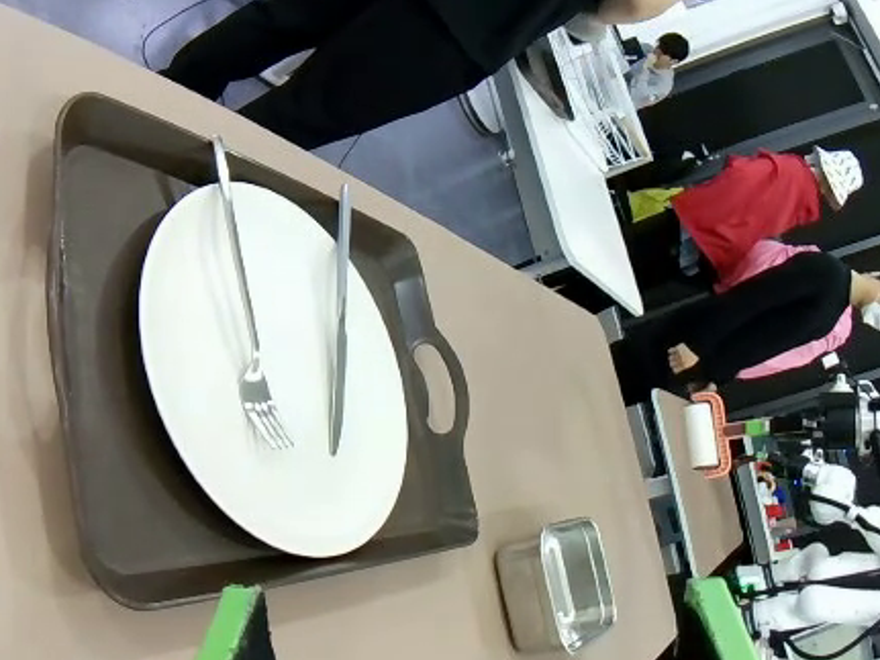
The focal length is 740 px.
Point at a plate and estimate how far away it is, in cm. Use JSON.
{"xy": [311, 501], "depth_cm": 46.5}
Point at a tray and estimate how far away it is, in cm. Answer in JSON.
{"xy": [162, 546], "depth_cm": 36.8}
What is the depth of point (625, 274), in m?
1.756
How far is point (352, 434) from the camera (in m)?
0.528
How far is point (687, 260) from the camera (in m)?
2.830
